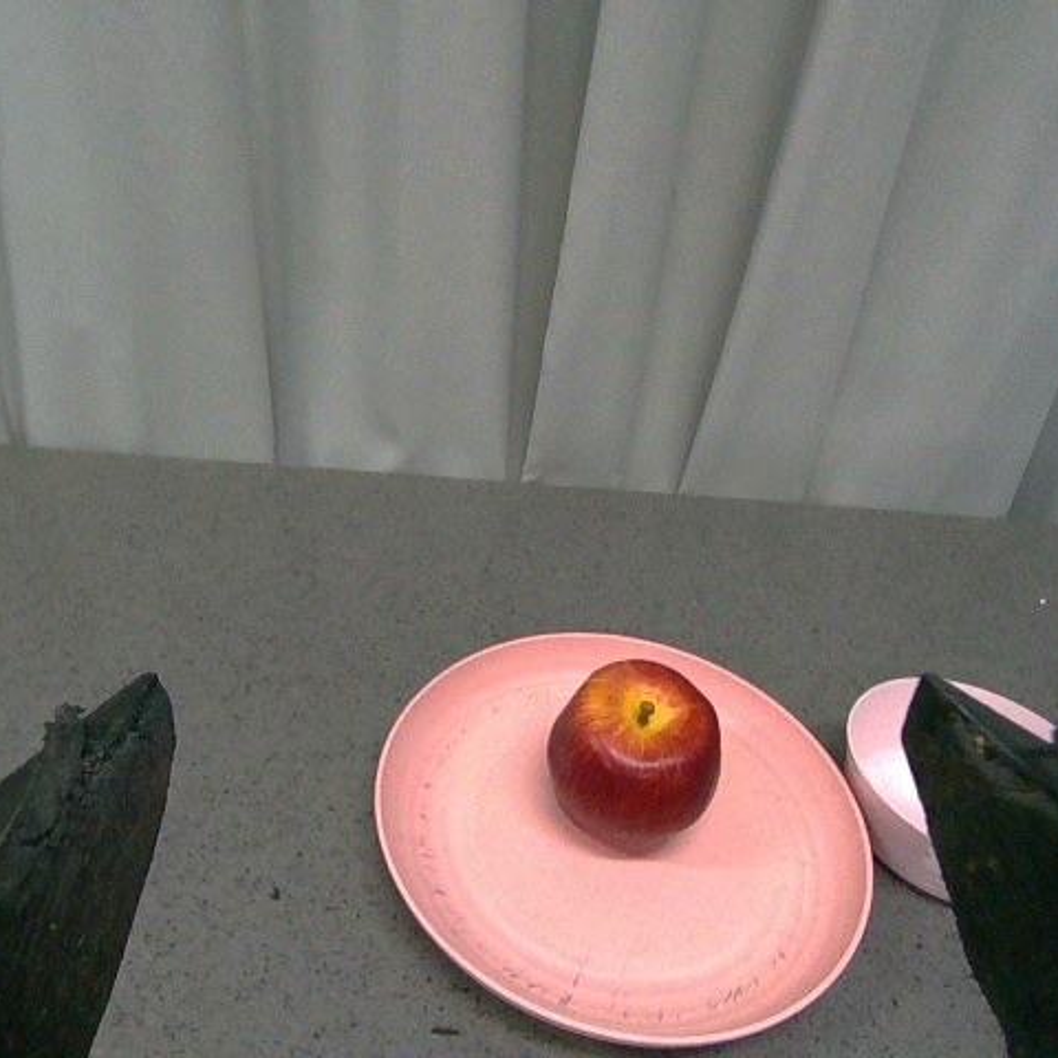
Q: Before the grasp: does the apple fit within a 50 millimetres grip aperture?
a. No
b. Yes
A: a
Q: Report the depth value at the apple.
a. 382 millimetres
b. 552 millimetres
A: a
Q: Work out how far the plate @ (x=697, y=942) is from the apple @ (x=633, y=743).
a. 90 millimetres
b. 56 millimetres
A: a
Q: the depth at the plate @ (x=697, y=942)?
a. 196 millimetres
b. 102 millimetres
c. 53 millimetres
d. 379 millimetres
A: d
